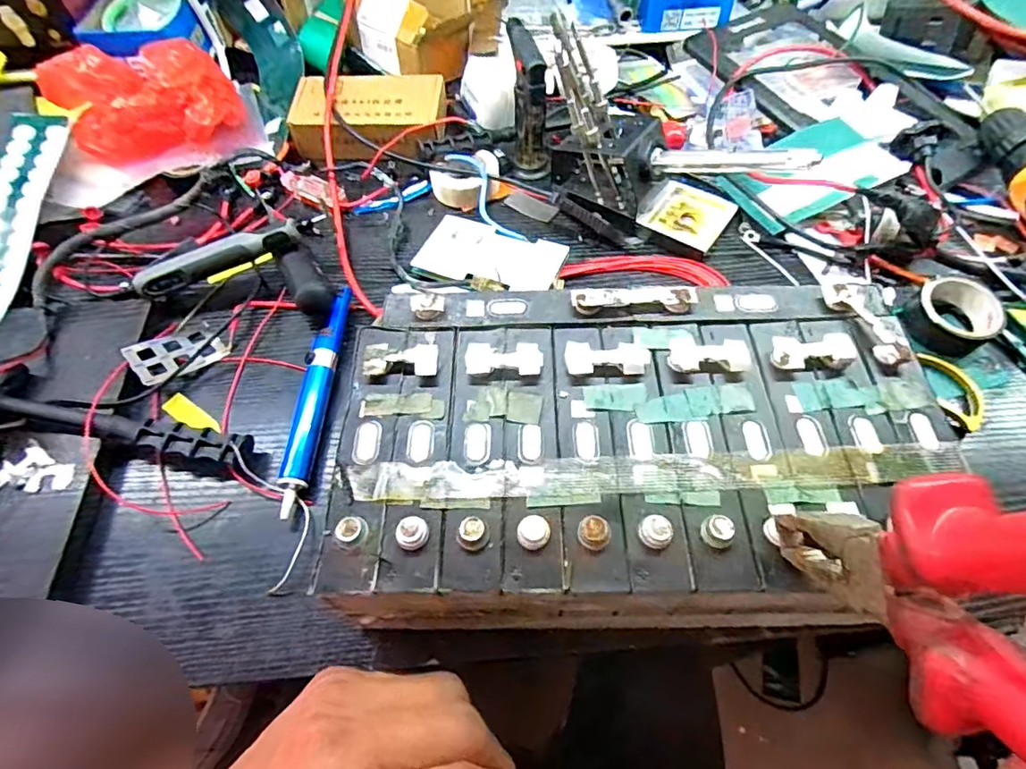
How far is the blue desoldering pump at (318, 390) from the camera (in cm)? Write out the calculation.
Edges: (342, 288), (283, 521)
Real span ≈ 17.8 cm
Apparent span = √((342 - 283)² + (521 - 288)²) = 240 px
Focal length ≈ 530 px
Distance from the camera = focal length × real span / apparent span = 530 × 17.8 / 240 = 39.3 cm
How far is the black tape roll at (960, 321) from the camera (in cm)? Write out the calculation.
Edges: (900, 314), (1006, 315)
Real span ≈ 8.2 cm
Apparent span = √((1006 - 900)² + (315 - 314)²) = 106 px
Distance from the camera = focal length × real span / apparent span = 530 × 8.2 / 106 = 41.0 cm
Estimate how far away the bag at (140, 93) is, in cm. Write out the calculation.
Edges: (73, 134), (238, 91)
Real span ≈ 16.7 cm
Apparent span = √((238 - 73)² + (134 - 91)²) = 171 px
Distance from the camera = focal length × real span / apparent span = 530 × 16.7 / 171 = 51.8 cm
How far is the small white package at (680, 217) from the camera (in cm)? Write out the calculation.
Edges: (647, 194), (721, 233)
Real span ≈ 7.7 cm
Apparent span = √((721 - 647)² + (233 - 194)²) = 84 px
Distance from the camera = focal length × real span / apparent span = 530 × 7.7 / 84 = 48.6 cm
